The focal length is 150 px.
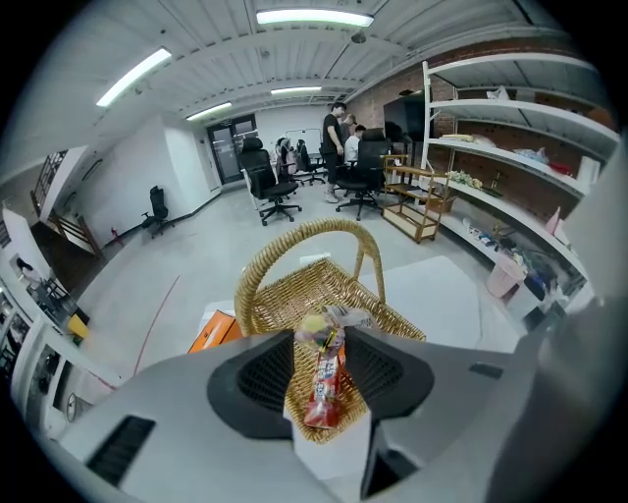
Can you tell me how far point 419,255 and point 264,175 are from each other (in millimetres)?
2206

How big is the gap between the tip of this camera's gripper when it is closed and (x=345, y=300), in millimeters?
116

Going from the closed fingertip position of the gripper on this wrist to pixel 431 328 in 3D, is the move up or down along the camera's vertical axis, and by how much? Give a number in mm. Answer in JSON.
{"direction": "down", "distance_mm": 151}

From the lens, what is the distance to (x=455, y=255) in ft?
3.826

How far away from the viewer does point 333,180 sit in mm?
2247

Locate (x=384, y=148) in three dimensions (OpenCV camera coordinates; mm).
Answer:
(844, -1368, 1569)

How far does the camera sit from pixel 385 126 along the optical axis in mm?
2016

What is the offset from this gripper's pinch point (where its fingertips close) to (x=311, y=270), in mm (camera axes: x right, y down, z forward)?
(-20, -27, 147)

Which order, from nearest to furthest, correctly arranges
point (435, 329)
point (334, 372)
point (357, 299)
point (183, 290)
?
point (334, 372) < point (357, 299) < point (435, 329) < point (183, 290)

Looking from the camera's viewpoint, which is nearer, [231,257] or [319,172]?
[231,257]

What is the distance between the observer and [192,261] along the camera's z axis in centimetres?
147.6

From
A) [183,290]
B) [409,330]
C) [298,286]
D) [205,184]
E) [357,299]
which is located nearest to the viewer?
[409,330]

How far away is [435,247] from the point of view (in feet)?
4.257

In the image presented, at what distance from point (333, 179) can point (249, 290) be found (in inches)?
98.65

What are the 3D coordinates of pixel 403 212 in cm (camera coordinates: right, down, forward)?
(114.0, -57.1, 178.0)

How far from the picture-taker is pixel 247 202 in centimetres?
307.6

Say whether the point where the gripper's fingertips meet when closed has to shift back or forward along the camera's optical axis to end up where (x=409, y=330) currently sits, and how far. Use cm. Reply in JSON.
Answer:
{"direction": "forward", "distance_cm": 3.5}

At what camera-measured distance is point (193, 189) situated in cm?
303.5

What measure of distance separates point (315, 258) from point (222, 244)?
127.9cm

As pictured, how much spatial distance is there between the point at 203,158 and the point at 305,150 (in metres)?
3.269

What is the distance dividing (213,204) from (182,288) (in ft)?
11.005

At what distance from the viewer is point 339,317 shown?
0.463ft

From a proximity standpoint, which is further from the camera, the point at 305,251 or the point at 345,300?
the point at 305,251

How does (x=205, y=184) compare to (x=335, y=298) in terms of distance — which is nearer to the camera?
(x=335, y=298)

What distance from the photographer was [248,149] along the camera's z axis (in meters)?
1.653

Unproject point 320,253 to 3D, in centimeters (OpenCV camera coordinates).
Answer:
(2.0, -1.3, 136.6)

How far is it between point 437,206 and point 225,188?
19.744ft
